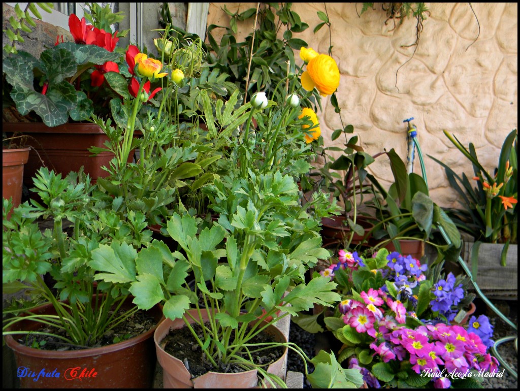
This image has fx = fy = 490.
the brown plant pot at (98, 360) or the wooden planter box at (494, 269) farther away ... the wooden planter box
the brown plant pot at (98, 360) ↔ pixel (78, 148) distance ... 44.6 centimeters
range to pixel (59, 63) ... 91.0 centimeters
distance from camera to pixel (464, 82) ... 187.3 centimeters
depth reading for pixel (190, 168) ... 83.1 centimeters
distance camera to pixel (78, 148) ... 96.7 centimeters
